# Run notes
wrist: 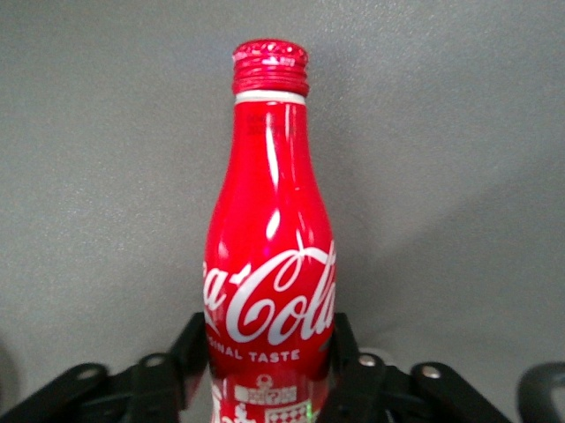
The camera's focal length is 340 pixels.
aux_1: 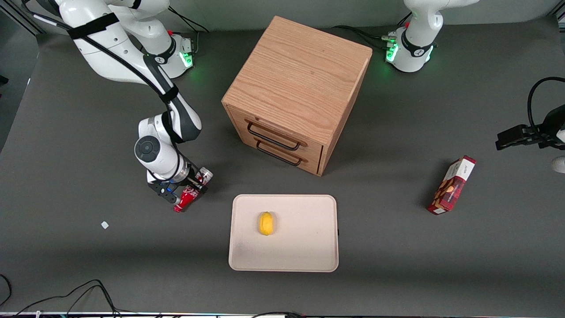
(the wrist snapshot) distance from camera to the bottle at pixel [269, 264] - 108 mm.
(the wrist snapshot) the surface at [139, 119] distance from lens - 157 mm.
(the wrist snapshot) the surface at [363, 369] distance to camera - 100 mm.
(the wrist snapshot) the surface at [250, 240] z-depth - 109 mm.
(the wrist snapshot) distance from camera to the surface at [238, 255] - 110 mm.
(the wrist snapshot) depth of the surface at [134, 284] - 167 mm.
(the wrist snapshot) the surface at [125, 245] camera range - 165 mm.
